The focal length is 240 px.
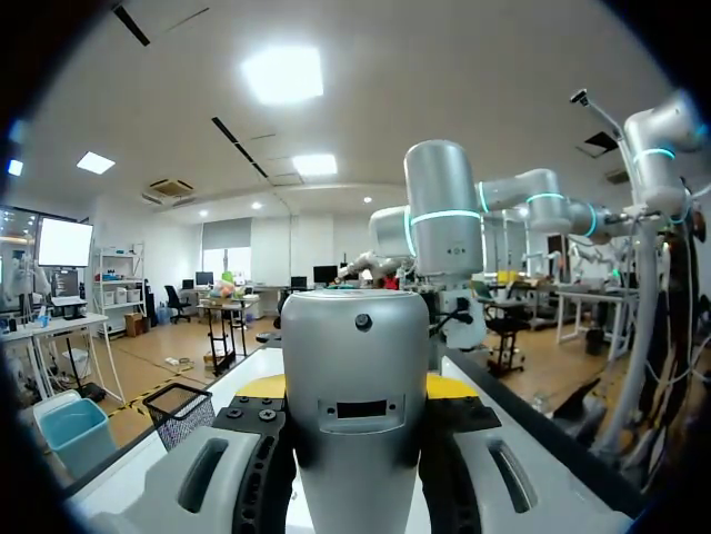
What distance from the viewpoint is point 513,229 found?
4230 mm

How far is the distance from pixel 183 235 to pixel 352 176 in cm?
421.4

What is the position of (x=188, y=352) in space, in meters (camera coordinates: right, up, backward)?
(-2.324, -1.034, -2.419)

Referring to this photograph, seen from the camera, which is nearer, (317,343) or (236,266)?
(317,343)

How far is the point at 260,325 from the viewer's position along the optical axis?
14.204 feet

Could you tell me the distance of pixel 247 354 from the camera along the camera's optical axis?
268.4 cm

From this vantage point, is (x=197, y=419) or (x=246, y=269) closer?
(x=197, y=419)

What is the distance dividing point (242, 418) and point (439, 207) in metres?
0.285

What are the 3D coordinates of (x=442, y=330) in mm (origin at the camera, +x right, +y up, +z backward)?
(103, -70, -279)

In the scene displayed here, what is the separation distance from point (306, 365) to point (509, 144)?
3377 millimetres

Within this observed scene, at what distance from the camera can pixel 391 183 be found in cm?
399.3

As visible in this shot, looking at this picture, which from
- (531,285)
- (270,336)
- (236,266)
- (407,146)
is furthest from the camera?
(236,266)

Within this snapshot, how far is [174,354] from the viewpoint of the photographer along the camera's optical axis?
2.245m

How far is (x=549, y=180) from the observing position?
0.459m

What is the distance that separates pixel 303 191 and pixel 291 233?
3.733ft

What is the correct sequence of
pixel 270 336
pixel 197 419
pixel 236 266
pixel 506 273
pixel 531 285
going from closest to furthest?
pixel 197 419
pixel 270 336
pixel 531 285
pixel 506 273
pixel 236 266

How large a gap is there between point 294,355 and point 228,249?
5.617 m

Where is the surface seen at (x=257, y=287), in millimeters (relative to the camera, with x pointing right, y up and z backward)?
(-2249, -267, -4758)

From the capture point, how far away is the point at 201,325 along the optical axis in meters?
3.914

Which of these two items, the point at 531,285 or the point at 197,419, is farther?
the point at 531,285

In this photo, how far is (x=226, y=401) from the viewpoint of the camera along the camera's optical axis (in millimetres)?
366

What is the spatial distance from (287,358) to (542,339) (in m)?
3.817

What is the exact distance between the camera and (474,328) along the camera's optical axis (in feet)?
0.898
